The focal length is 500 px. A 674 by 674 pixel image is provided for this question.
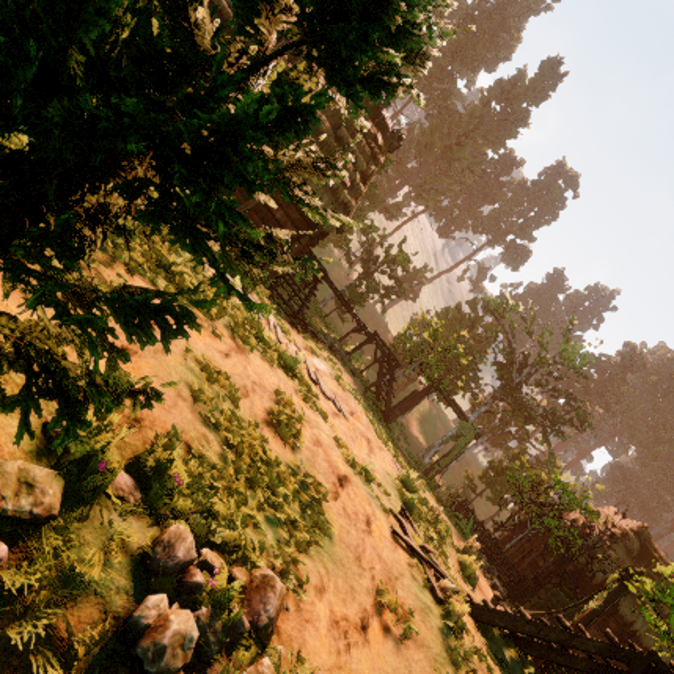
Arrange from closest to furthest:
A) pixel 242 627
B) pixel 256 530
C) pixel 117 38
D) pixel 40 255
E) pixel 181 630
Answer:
pixel 117 38
pixel 40 255
pixel 181 630
pixel 242 627
pixel 256 530

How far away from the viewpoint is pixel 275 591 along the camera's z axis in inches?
180

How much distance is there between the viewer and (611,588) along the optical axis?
511 inches

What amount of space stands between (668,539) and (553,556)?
71.1m

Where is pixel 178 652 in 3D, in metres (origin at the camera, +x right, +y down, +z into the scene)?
(-1.01, 2.04, 3.54)

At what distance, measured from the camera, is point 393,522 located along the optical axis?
967 centimetres

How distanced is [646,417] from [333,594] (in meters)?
69.5

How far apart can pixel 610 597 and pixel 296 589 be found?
443 inches

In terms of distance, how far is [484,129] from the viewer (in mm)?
56504

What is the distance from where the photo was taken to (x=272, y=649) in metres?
4.64

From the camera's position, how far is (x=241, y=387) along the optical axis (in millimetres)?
7925

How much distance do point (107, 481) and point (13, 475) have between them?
0.71 metres

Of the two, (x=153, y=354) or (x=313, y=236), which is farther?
(x=313, y=236)

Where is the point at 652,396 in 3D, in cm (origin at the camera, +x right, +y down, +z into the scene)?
(4073, 761, 6125)

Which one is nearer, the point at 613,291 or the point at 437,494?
the point at 437,494

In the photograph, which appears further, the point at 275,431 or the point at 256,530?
the point at 275,431

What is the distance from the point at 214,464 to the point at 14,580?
2.50 metres

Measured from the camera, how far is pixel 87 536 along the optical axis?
152 inches

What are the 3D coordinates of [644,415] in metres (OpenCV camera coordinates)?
(39.09, 9.86, 60.50)

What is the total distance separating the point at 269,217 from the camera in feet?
52.3

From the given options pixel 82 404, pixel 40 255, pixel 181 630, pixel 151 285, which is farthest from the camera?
pixel 151 285

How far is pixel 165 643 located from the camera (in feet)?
11.4

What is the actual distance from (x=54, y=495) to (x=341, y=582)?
4014 mm
